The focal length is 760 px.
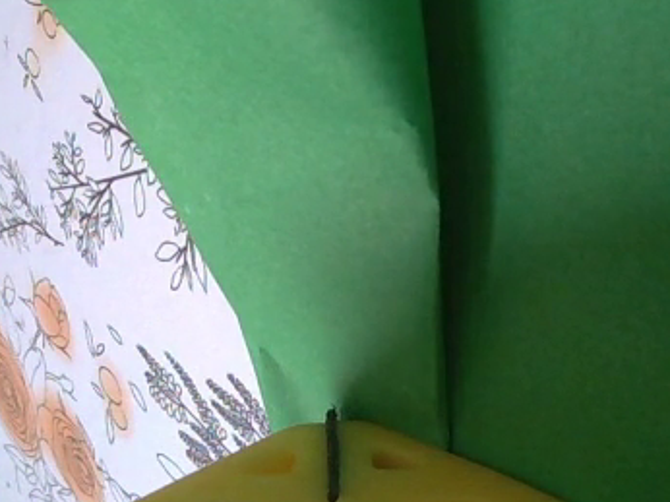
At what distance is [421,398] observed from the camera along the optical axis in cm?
8.1

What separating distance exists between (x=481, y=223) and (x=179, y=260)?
0.202 ft

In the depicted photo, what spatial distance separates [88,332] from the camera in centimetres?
15.4

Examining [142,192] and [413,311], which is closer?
[413,311]

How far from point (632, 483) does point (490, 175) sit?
29 millimetres

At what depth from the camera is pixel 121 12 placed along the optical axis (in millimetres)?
69

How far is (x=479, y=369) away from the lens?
0.07 meters

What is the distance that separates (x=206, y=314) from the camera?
115 millimetres

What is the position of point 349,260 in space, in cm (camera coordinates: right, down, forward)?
(0.1, 0.1, 7.6)

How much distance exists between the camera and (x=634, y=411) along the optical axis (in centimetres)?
6.3

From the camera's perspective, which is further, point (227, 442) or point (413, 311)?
point (227, 442)

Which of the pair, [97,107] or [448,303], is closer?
[448,303]

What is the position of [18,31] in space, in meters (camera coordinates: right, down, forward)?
(-0.059, -0.041, 0.137)

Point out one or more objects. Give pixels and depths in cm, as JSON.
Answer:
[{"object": "paper", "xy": [630, 97], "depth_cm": 5.3}]

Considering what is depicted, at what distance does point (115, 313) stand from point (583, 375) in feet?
0.32

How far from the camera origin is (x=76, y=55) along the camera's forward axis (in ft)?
0.40

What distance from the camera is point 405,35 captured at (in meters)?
0.06

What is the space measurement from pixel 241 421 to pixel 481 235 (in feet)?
0.20
